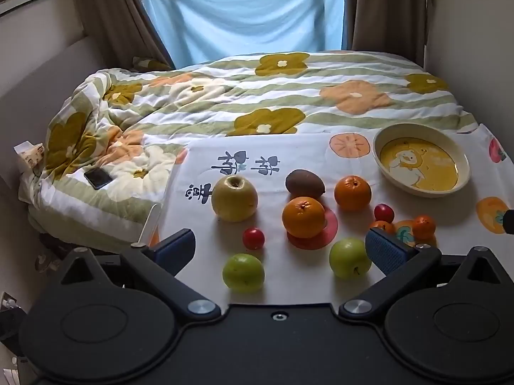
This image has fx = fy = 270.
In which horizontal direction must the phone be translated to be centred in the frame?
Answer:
Right
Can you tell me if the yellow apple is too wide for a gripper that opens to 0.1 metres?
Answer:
No
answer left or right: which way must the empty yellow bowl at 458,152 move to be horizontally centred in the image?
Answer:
Left
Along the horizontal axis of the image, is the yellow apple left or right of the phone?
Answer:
Right
